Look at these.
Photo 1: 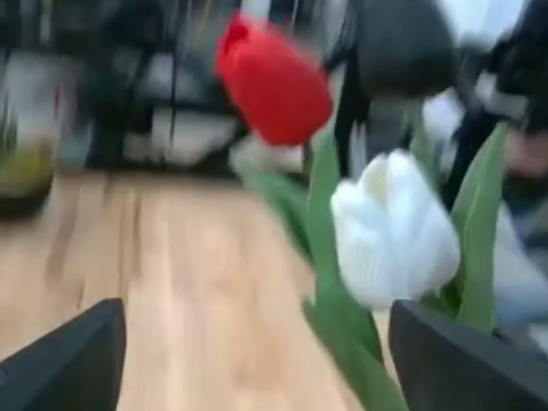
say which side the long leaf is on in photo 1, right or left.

Right.

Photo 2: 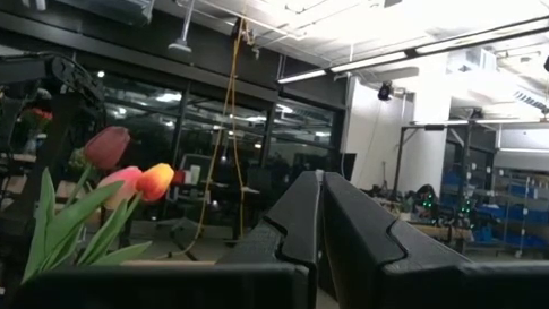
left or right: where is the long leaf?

Left.

